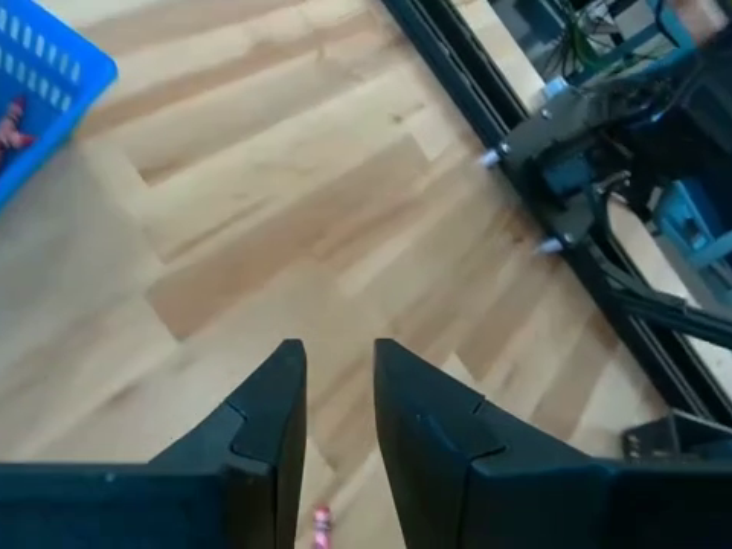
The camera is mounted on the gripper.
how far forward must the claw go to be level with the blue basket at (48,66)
0.197m.

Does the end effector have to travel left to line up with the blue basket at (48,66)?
Yes.

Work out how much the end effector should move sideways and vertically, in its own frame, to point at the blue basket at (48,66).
0.149m left; 0.073m up.

